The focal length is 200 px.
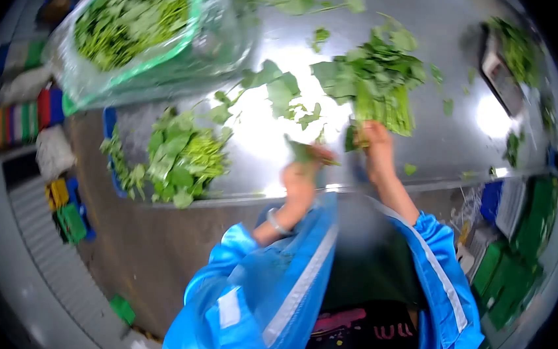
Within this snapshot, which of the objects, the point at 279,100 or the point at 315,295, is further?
the point at 279,100

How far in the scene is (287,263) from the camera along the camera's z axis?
0.242 m

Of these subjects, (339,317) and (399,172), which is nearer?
(339,317)

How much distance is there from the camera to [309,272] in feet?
0.727

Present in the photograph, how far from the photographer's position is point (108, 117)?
94.4 centimetres

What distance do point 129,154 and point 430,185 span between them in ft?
3.919

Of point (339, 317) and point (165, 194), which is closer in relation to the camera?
point (339, 317)

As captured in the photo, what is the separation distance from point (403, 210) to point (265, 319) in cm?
31.0

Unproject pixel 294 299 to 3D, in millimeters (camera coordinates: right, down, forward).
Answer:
(18, 134, 187)

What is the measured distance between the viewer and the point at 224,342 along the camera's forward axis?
13.9 cm

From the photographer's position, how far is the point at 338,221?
314 mm

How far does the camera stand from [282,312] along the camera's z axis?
0.173 metres

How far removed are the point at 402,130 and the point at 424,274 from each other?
438mm

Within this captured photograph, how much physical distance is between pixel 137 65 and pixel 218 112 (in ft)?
1.022

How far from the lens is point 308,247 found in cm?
26.1

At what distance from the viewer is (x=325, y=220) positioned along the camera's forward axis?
324 millimetres

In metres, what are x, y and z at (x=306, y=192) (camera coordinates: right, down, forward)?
(0.048, 0.032, 0.356)

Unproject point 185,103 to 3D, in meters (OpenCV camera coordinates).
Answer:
(-0.320, -0.251, 0.622)

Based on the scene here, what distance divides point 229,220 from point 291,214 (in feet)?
4.554

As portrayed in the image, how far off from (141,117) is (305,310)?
0.835 metres

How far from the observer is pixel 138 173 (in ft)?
2.316
